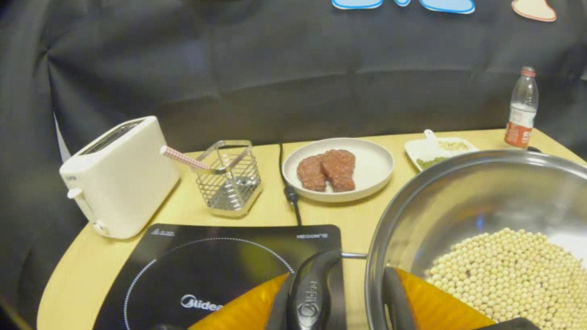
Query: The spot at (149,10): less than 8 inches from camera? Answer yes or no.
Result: No
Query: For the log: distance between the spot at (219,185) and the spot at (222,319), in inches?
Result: Around 13.3 inches, point to point.
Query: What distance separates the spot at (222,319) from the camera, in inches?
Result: Roughly 3.5 inches from the viewpoint.
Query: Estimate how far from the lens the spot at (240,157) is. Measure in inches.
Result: About 15.9 inches.
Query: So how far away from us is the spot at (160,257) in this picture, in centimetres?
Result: It's about 28.7 centimetres away.
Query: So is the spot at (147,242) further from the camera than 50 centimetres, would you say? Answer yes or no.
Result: No
